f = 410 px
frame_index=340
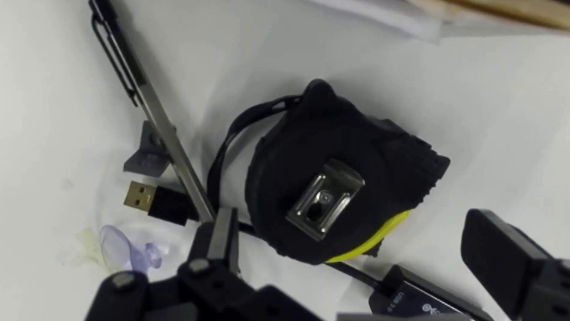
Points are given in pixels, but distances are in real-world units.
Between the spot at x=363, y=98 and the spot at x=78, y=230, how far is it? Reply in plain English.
It comes to 0.155 meters.

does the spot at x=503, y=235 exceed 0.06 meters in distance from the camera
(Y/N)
Y

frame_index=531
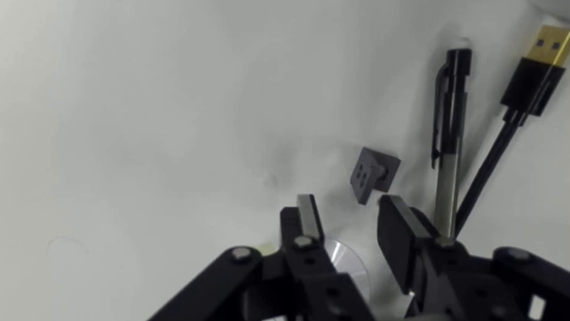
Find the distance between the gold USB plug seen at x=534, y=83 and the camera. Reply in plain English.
It's roughly 0.155 meters from the lens.

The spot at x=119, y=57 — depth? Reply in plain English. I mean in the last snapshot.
Roughly 0.166 meters.

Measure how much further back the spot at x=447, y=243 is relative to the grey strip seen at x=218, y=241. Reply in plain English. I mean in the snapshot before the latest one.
It's 0.089 meters farther away.

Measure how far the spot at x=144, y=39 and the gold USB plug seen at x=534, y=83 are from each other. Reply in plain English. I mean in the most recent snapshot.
Around 0.148 meters, point to point.

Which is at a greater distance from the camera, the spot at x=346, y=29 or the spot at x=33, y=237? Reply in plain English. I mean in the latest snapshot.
The farther one is the spot at x=33, y=237.

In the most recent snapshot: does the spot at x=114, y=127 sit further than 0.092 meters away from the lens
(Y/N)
Y

